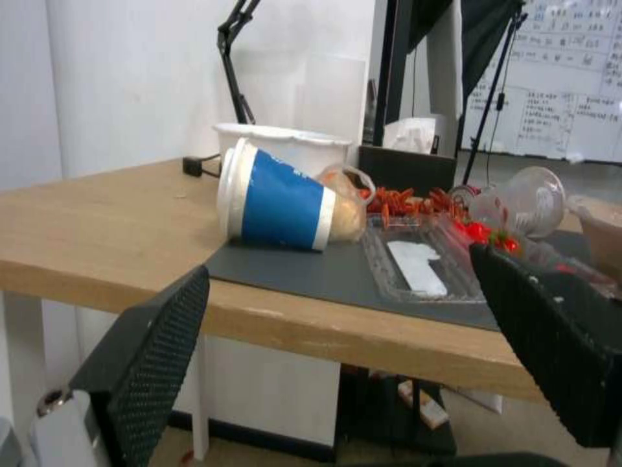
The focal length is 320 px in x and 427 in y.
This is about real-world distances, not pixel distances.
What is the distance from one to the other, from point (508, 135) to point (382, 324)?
263.7 centimetres

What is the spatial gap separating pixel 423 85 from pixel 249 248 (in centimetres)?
236.9

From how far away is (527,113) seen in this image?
2314 mm

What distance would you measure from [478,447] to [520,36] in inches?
84.64

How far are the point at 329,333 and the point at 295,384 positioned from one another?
2.721ft

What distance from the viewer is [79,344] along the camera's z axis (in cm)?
106.6

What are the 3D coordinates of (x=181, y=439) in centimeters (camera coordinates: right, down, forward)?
(-43.8, 51.0, 106.9)

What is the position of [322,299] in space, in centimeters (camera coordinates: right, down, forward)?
(1.1, 3.8, 27.1)

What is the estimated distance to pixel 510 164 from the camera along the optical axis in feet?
8.688

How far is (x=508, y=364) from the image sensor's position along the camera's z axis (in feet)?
0.731

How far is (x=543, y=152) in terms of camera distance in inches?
92.93

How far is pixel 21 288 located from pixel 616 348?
0.386 metres

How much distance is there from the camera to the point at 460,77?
117.8cm

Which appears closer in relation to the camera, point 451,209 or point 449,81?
point 451,209

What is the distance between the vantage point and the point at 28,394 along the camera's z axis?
1.361 ft

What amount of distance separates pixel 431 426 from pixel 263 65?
1037 millimetres

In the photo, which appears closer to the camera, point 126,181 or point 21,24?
point 126,181

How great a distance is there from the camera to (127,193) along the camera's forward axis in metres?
0.483

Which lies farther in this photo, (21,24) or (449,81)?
(449,81)

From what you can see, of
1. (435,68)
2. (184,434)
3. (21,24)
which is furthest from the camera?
(435,68)

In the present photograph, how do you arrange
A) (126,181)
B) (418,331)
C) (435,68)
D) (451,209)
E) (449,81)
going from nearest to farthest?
(418,331), (451,209), (126,181), (449,81), (435,68)

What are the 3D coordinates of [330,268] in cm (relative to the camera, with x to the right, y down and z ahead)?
(2.1, 2.3, 32.5)

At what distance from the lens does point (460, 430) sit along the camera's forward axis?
1230 millimetres
